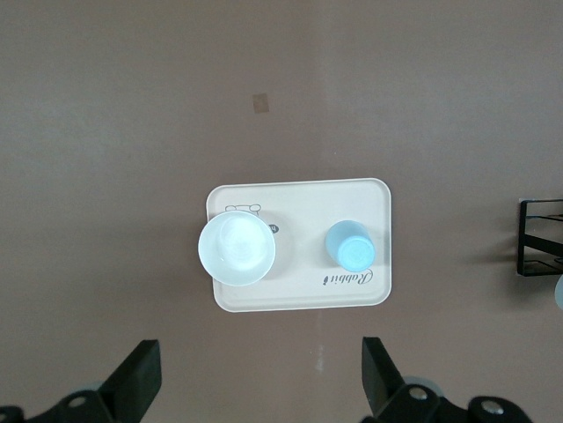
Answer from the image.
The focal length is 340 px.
How should I move, left or right, to get my gripper in line with the light blue cup near [348, 244]? Answer: Right
In tool terms, how much left/right and up/down until the tool tip points at the tray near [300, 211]? Roughly is fine. Answer: 0.04 m right, 0.03 m up
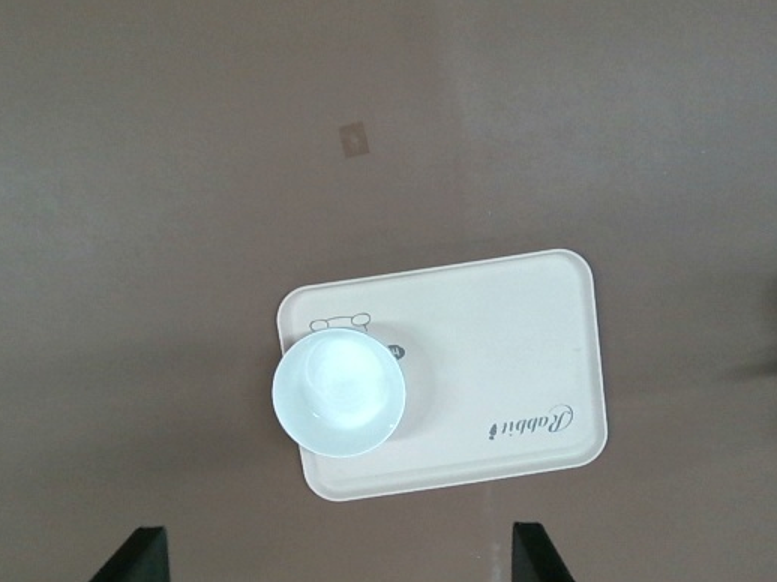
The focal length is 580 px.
How should I move, left or right, to get my gripper in line with the white bowl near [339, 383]? Answer: Left
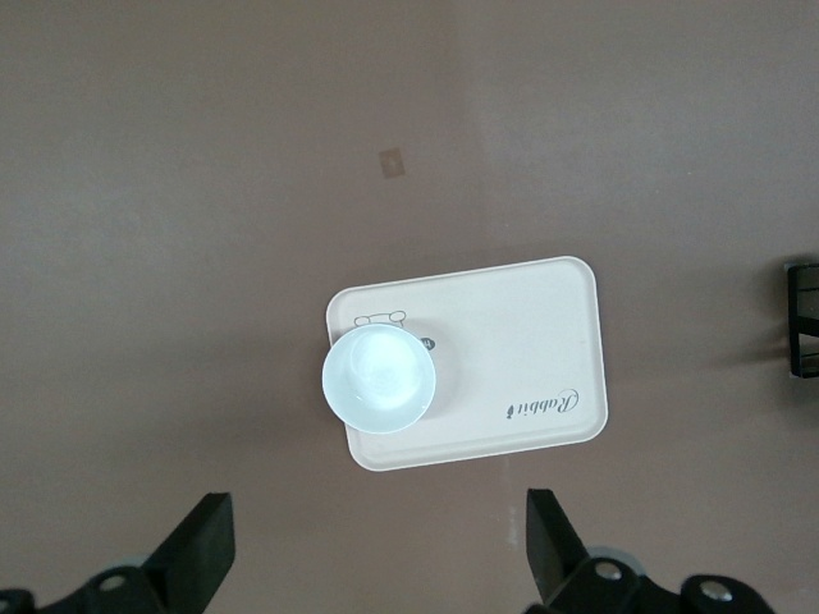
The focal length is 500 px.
How should I move, left or right, to get my gripper in line with the white bowl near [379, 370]? Answer: Left
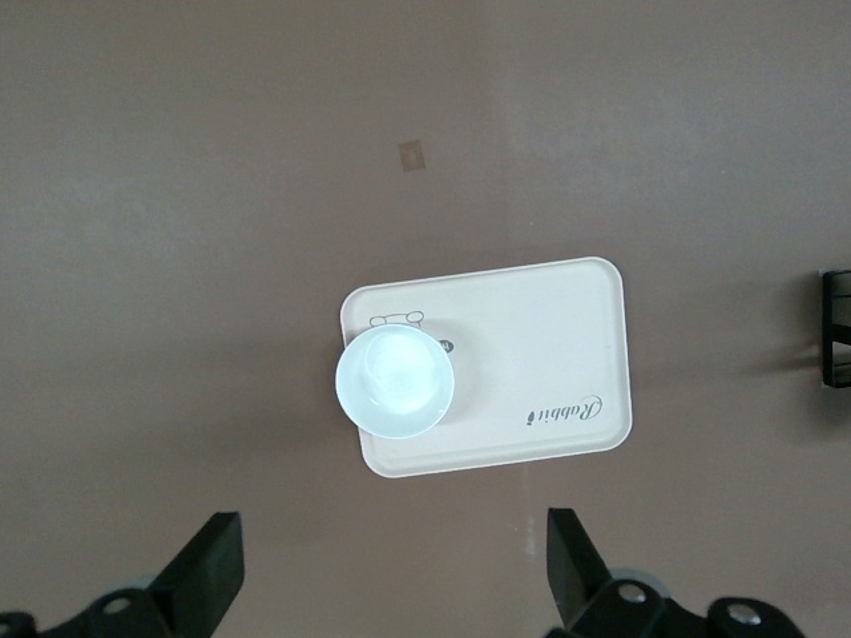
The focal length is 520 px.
How should I move, left or right, to get my gripper in line with the white bowl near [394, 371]? Answer: Left
